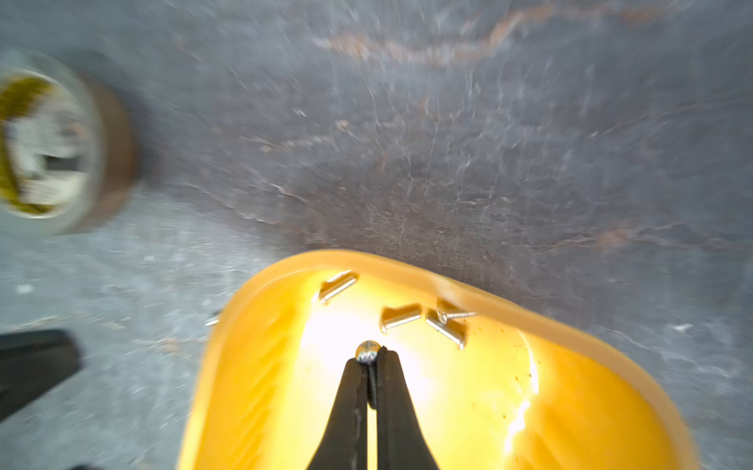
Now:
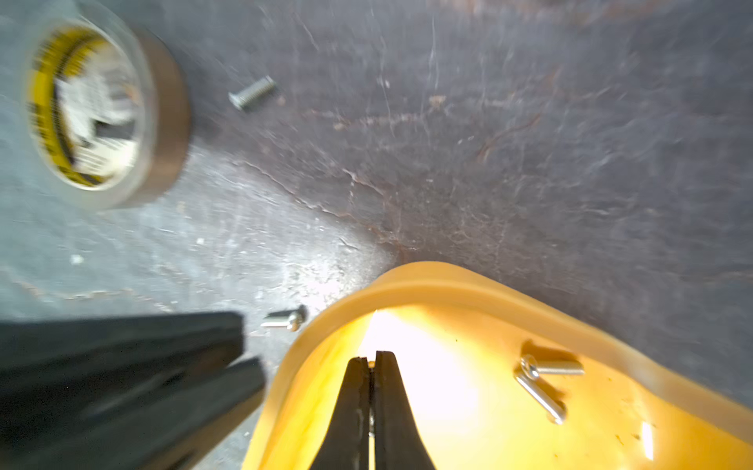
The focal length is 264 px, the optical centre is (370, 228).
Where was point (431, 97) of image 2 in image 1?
[337, 122]
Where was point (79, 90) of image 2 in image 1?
[29, 130]
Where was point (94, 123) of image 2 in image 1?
[44, 158]
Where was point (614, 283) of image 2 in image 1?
[488, 257]
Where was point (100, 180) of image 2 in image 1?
[50, 208]
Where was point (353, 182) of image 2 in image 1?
[281, 194]
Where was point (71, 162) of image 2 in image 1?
[20, 195]
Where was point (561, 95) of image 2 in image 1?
[432, 116]
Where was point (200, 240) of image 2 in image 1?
[149, 257]
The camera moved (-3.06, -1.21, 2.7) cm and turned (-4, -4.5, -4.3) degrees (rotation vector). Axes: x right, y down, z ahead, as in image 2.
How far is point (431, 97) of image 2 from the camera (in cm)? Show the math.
Same point in image 1: (337, 122)
Lens distortion: small, but non-square pixels can throw off triangulation
Depth ≈ 12.1 cm
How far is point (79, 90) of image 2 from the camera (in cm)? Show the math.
Same point in image 1: (29, 130)
Lens distortion: small, but non-square pixels can throw off triangulation
Depth ≈ 14.7 cm
